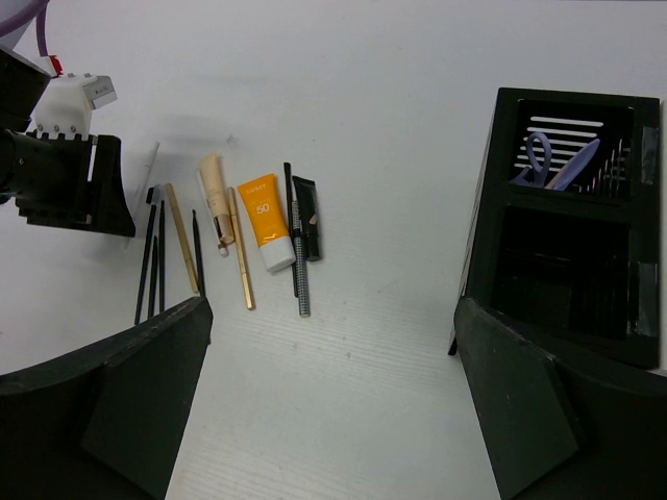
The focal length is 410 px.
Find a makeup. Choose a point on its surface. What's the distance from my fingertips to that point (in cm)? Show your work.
Where the fingertips would meet: pixel (330, 305), depth ~ 14.9 cm
Makeup: pixel (261, 192), depth ~ 45.7 cm
Forward = object depth - fingertip depth = 45.7 - 14.9 = 30.8 cm
Right of the fingertips ~ -7.7 cm
Down from the fingertips ~ -8.3 cm
Distance = sqrt(forward**2 + right**2 + down**2) = sqrt(30.8**2 + (-7.7)**2 + (-8.3)**2) = 32.8 cm
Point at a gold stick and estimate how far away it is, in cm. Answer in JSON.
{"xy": [230, 190], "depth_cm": 47.7}
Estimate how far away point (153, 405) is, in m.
0.105
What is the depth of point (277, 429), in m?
0.370
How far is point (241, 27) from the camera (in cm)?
59.2
